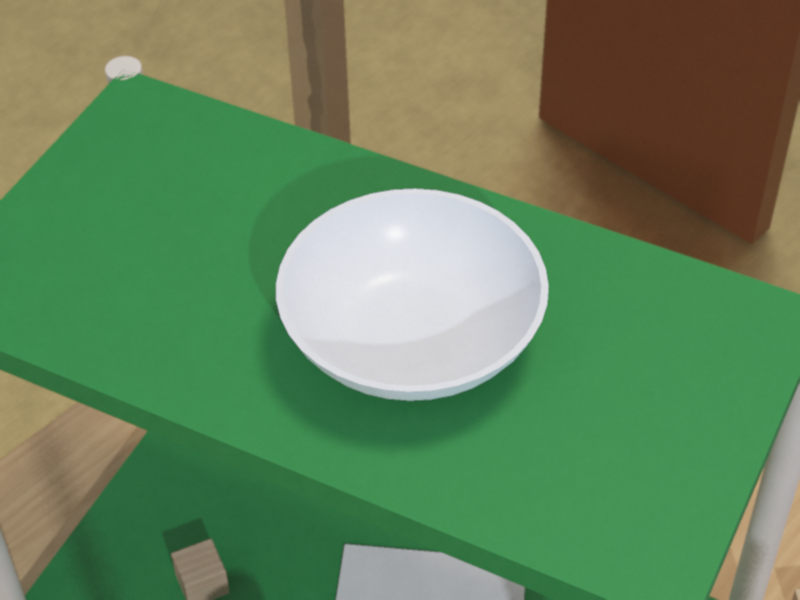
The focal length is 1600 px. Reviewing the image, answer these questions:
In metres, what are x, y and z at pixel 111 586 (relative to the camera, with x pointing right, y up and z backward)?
(-0.172, -0.171, -0.951)

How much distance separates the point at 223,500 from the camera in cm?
99.1

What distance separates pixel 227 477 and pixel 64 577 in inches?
4.61

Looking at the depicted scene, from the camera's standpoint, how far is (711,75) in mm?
2054

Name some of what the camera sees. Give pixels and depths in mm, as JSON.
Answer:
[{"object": "cube", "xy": [200, 572], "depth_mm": 928}]

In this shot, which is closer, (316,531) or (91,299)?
(91,299)

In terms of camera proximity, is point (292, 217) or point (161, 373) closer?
point (161, 373)

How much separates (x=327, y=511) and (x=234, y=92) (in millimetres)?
1510

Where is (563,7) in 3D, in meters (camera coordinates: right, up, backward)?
(0.223, 0.400, -2.182)

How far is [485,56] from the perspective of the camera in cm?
246.1

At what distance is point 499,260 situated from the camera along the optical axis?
28.65 inches

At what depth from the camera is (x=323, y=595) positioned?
3.101 ft

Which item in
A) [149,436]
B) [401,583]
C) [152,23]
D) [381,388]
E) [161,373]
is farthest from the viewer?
[152,23]

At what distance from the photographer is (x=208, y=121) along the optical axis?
82.1cm

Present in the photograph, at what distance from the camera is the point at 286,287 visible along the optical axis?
702mm

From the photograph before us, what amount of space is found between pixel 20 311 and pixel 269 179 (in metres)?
0.140

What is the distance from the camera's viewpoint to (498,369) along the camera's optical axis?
668 mm

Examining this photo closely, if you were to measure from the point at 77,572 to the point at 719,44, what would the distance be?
4.283 feet
